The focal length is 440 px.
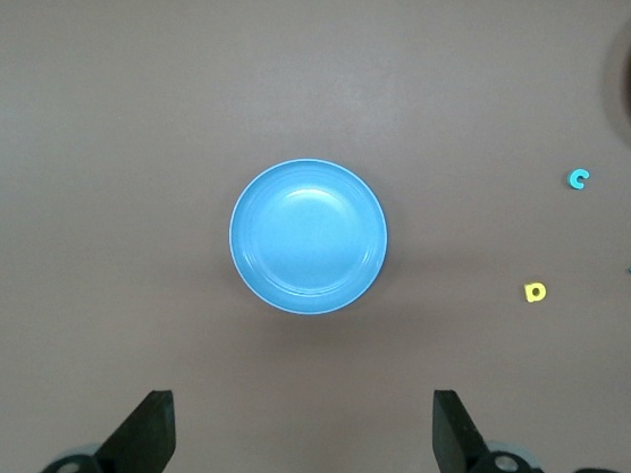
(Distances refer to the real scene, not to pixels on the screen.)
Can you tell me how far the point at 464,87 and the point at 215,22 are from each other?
320 millimetres

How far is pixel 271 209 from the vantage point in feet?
1.866

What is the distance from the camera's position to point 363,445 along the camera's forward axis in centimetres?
61.6

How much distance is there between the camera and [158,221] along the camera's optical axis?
1.930ft

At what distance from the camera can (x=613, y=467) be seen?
23.45 inches

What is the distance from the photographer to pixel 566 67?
523 mm

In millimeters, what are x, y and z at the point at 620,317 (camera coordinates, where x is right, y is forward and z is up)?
(405, 564, -107)

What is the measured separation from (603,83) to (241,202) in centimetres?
47.1

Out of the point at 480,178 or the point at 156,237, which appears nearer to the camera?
the point at 480,178

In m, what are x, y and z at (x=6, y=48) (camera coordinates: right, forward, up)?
(-0.392, 0.568, 0.239)

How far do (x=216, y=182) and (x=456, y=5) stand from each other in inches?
14.57

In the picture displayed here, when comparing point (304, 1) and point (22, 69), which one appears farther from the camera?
point (22, 69)

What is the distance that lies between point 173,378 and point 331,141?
392 mm

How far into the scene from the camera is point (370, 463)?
0.619 meters

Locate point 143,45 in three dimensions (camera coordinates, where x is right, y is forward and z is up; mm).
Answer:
(-215, 556, 239)

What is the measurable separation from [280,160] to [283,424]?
1.202 feet

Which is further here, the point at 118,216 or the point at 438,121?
the point at 118,216

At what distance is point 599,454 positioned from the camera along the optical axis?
1.949 feet

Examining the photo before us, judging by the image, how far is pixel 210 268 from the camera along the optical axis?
59.3cm

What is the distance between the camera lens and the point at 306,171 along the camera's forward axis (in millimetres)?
552

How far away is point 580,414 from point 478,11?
0.549m
